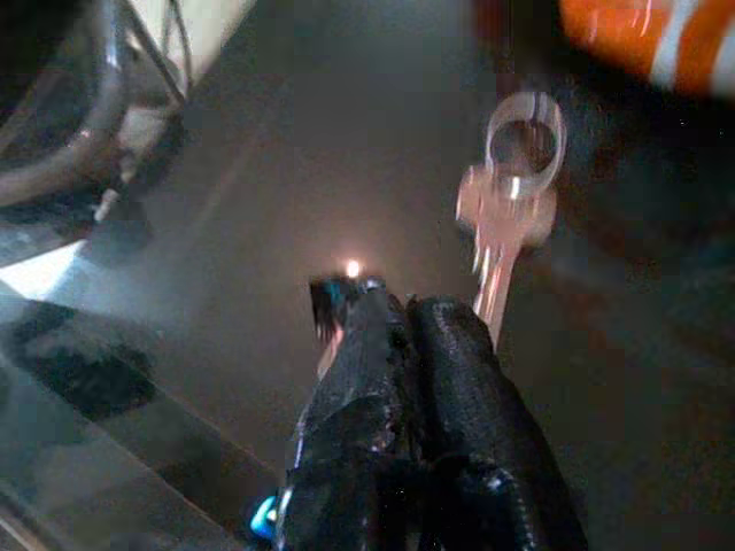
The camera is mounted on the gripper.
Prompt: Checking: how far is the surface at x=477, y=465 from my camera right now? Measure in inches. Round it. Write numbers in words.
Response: Two inches.

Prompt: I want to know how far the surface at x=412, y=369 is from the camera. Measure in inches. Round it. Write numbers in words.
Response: Three inches.

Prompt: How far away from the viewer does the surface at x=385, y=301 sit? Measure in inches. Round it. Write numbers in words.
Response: Three inches.

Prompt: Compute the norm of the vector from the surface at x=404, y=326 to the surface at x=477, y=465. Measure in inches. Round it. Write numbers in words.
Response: One inch.

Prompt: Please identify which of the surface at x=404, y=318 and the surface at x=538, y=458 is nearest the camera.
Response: The surface at x=538, y=458.

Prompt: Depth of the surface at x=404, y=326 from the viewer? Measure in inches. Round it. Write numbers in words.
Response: Three inches.

